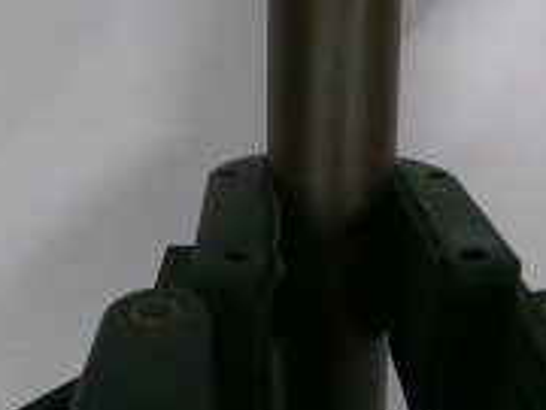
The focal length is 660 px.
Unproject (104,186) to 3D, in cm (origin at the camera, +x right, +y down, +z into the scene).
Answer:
(-3.1, -0.3, 12.2)

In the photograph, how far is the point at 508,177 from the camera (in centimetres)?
12.6

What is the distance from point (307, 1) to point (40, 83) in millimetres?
60

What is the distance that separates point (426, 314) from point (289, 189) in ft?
0.07

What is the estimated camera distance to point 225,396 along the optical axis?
7.2 centimetres

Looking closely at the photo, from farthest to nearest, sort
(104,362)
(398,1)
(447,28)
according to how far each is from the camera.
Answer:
1. (447,28)
2. (398,1)
3. (104,362)

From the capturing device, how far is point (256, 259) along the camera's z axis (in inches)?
2.84

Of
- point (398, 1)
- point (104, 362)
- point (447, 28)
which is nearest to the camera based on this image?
point (104, 362)

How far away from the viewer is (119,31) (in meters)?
0.12

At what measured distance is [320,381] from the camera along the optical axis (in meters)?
0.09

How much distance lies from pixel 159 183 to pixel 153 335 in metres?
0.06

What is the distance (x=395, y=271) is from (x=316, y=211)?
0.53 inches

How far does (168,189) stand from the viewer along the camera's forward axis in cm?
12.3

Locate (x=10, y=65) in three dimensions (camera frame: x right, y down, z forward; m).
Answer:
(-0.046, -0.025, 0.117)

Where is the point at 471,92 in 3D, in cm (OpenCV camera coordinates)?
(3.7, -2.1, 12.2)

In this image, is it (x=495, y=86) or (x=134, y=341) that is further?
(x=495, y=86)

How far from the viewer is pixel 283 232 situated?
86mm

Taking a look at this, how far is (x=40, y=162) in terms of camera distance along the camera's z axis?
12.0 cm

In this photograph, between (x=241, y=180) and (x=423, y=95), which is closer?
(x=241, y=180)

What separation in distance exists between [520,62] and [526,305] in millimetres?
65

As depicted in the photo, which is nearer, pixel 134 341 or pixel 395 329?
pixel 134 341

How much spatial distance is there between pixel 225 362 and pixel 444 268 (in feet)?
0.09

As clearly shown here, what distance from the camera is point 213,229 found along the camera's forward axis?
3.09 inches
